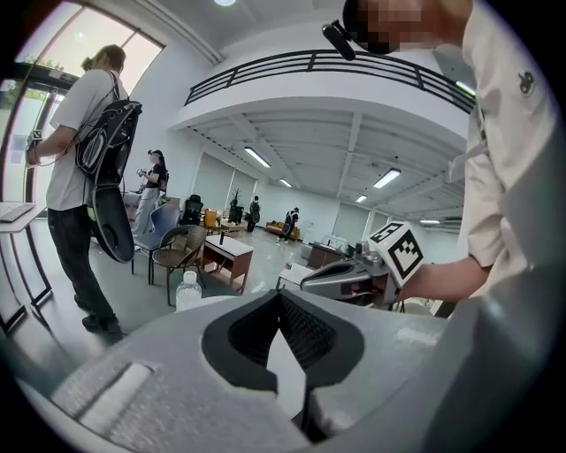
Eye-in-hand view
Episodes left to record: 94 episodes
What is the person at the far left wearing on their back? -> The person at the far left is wearing a black backpack-like rig.
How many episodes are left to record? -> There are 94 episodes left to record.
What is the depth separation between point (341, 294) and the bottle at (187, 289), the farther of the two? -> Roughly 0.10 m
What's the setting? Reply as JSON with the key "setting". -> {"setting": "large indoor room with white walls and a balcony above"}
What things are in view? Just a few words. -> People, chairs, tables, a bottle, grippers, ceiling lights, a railing.
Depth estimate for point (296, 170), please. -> Roughly 4.39 m
